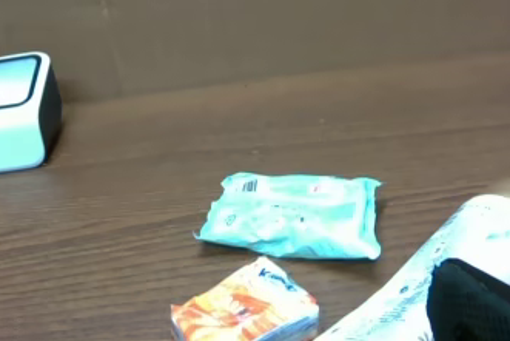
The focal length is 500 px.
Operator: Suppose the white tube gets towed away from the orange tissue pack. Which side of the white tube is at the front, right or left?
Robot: right
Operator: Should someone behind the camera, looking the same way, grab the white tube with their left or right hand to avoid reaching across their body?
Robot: right
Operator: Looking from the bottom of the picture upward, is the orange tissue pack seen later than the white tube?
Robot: no
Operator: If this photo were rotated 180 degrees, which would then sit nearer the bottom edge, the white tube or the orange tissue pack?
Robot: the white tube
